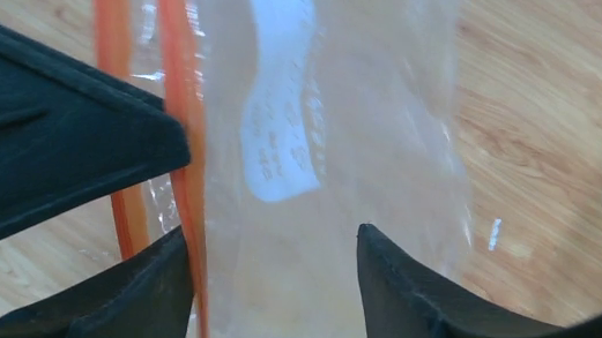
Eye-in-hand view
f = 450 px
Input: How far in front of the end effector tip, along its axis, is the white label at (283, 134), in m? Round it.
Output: 0.17 meters
